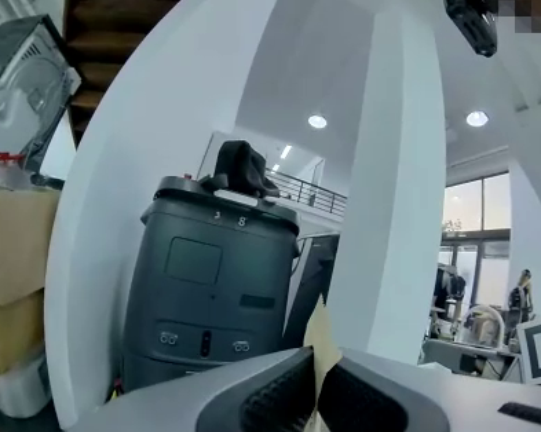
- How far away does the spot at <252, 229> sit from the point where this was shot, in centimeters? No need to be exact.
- Roughly 69cm.
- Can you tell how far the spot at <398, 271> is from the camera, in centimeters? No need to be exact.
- It's 42cm away.
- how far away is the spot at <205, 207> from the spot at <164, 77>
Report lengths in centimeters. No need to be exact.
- About 55cm, straight-line.
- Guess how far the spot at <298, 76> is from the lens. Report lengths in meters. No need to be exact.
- 4.54m.
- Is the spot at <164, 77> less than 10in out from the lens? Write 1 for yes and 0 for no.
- 0
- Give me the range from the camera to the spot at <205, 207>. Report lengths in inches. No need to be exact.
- 26in or so.
